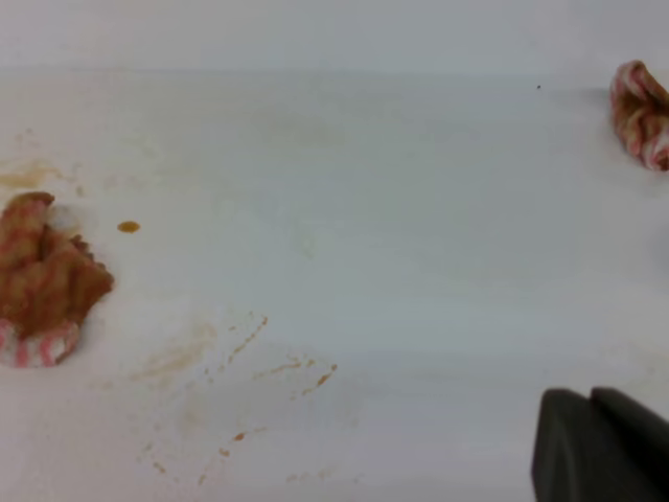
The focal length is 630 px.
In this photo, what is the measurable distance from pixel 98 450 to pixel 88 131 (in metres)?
0.265

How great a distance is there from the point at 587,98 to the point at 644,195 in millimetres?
142

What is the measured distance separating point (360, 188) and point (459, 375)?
0.160 m

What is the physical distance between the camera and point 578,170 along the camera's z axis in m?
0.466

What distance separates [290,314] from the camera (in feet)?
1.076

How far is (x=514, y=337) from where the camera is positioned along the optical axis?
332mm

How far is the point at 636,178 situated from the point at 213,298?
0.325 m

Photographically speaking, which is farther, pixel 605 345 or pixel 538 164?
pixel 538 164

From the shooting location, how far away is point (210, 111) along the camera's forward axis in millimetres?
486

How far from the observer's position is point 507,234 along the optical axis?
399 mm

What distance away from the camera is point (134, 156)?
1.413 ft

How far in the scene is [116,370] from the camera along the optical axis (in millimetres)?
291

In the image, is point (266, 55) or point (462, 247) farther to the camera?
point (266, 55)

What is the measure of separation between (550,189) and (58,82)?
382 millimetres

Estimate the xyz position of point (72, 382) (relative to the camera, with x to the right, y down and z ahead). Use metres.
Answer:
(-0.111, 0.050, 0.285)

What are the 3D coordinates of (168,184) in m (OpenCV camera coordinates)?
(-0.099, -0.054, 0.407)

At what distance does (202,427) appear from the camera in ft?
0.895

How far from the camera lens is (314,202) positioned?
40.5 cm

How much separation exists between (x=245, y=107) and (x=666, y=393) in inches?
13.62

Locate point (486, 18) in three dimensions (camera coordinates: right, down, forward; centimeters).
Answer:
(13.9, -21.3, 54.4)

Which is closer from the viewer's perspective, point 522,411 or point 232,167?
point 522,411
